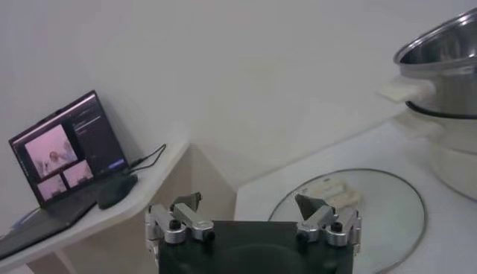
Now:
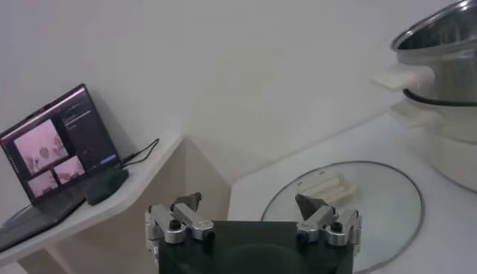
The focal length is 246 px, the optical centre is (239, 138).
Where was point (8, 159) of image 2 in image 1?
[19, 163]
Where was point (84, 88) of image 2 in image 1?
[95, 95]
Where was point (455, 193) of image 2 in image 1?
[457, 202]
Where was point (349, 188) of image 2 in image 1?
[353, 195]
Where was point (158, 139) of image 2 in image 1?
[165, 145]
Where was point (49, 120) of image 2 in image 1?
[60, 126]
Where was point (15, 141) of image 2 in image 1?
[26, 145]
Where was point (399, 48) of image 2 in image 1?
[401, 61]
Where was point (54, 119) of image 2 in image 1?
[65, 124]
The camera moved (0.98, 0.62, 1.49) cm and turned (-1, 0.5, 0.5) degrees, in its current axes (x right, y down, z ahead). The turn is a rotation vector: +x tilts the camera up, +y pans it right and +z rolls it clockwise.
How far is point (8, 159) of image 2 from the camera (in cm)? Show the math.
Same point in image 1: (19, 163)
Lens distortion: small
Without the rotation = (19, 163) rotated by (1, -0.5, -0.5) degrees = (16, 161)
Shift in x = 16 − 8 = 8 px, too small to triangulate
Estimated depth ≈ 75.3 cm
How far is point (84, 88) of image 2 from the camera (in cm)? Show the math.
Same point in image 1: (95, 95)
Lens distortion: small
Without the rotation = (95, 95) rotated by (1, -0.5, -0.5) degrees = (91, 92)
Shift in x = 91 − 84 = 7 px, too small to triangulate
Estimated depth ≈ 67.0 cm
